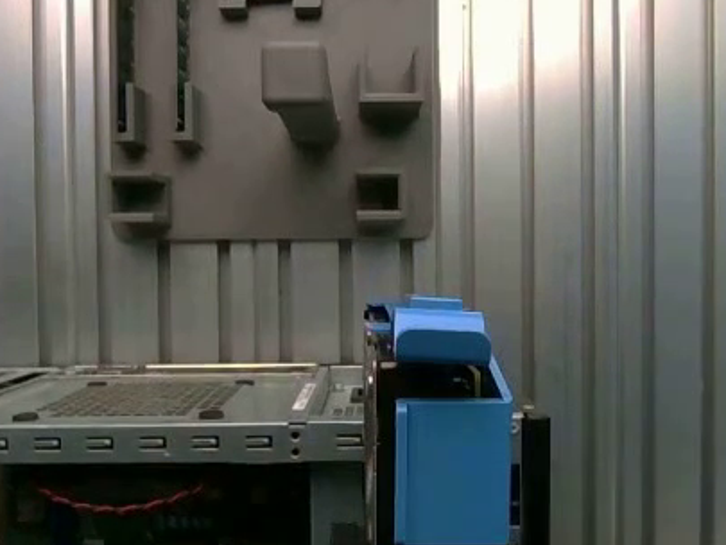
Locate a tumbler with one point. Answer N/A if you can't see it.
N/A
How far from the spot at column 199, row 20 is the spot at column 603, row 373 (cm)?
34.8
